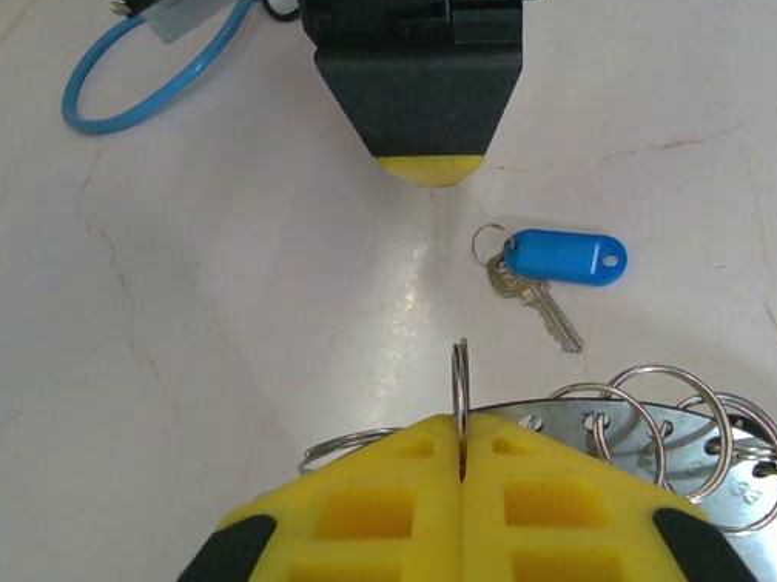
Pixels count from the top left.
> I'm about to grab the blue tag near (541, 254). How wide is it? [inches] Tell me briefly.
Somewhere near 0.7 inches.
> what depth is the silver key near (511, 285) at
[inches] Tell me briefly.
Around 9.6 inches.
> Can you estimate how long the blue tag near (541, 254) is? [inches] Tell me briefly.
close to 1.9 inches
